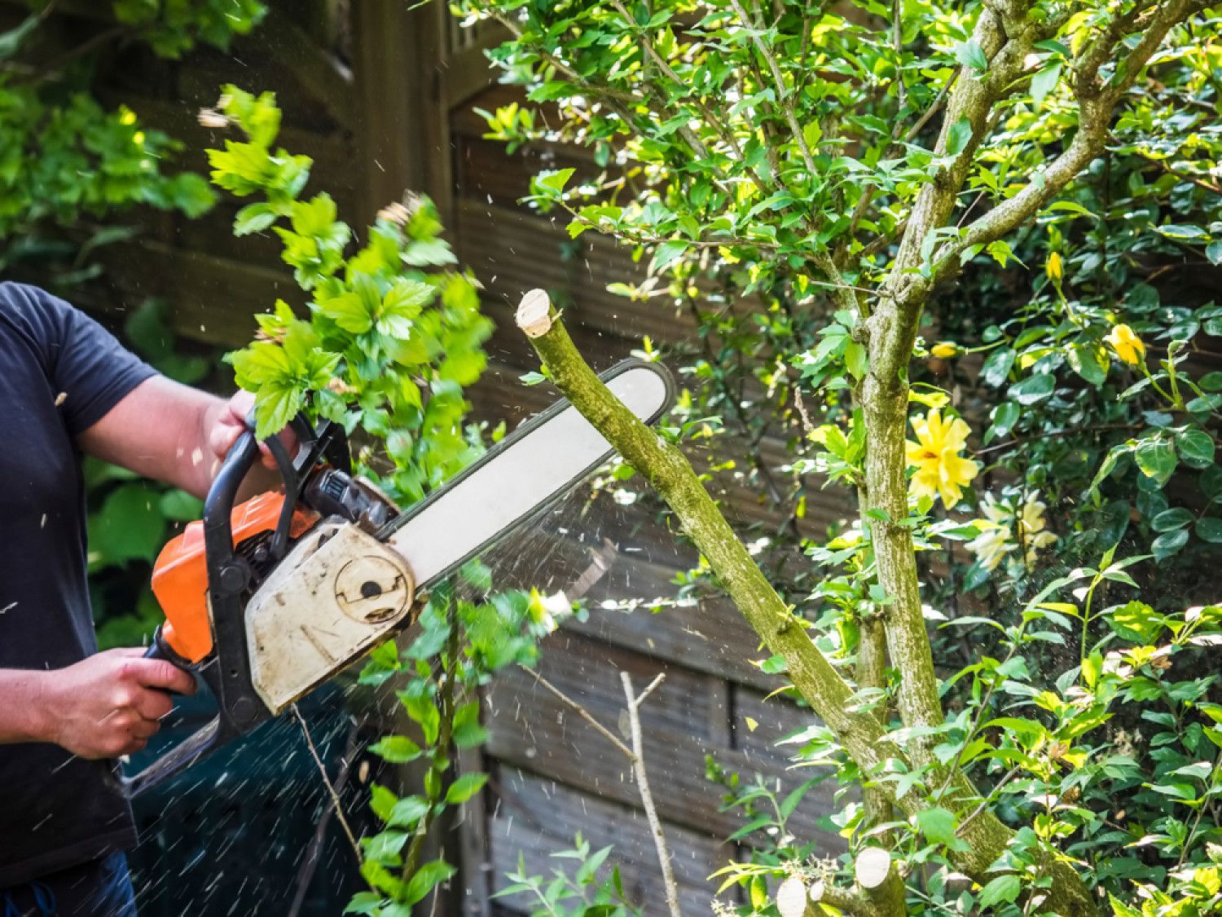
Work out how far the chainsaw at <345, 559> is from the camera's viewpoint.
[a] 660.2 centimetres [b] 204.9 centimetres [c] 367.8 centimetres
[b]
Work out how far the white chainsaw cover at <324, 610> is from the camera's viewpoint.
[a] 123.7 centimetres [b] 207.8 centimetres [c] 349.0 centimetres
[b]
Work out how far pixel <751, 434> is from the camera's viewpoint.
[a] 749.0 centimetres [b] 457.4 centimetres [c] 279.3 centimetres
[c]
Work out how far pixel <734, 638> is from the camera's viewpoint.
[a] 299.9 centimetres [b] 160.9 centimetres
[a]
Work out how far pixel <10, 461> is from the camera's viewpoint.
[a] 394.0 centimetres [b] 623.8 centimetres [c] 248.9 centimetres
[c]
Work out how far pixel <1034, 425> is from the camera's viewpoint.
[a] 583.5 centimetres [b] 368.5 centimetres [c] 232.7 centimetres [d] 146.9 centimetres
[c]
